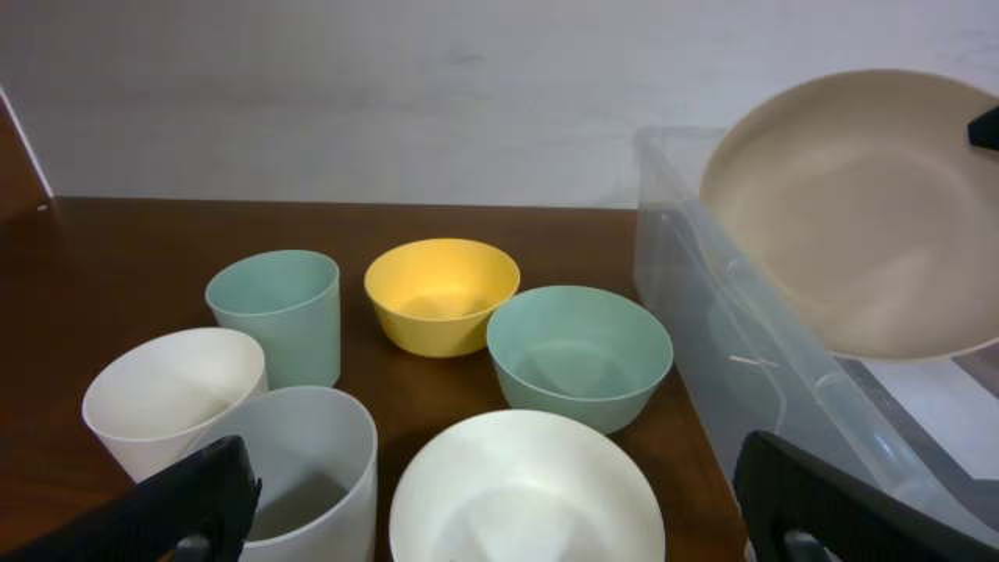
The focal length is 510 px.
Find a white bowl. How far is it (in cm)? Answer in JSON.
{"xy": [522, 490], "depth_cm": 27.4}
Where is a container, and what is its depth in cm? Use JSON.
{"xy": [765, 380], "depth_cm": 23.7}
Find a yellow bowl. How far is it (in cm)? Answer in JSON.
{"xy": [442, 280], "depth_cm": 44.7}
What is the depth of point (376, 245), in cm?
53.6
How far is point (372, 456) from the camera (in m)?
0.206
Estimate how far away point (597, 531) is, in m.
0.254
